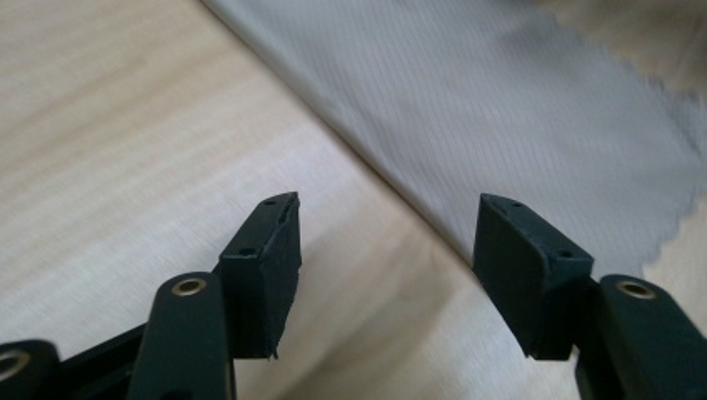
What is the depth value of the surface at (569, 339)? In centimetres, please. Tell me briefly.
From the viewpoint of this photo, the surface at (569, 339) is 7.0 cm away.

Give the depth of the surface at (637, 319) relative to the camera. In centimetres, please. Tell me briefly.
The surface at (637, 319) lies at roughly 5.6 cm from the camera.

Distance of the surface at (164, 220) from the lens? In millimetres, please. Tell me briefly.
The camera sees the surface at (164, 220) at a depth of 115 mm.

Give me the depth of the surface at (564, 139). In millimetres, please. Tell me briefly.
The surface at (564, 139) lies at roughly 146 mm from the camera.

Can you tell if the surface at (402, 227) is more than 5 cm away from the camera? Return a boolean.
true

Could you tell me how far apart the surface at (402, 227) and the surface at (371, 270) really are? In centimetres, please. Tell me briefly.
As the crow flies, the surface at (402, 227) to the surface at (371, 270) is 1.9 cm.

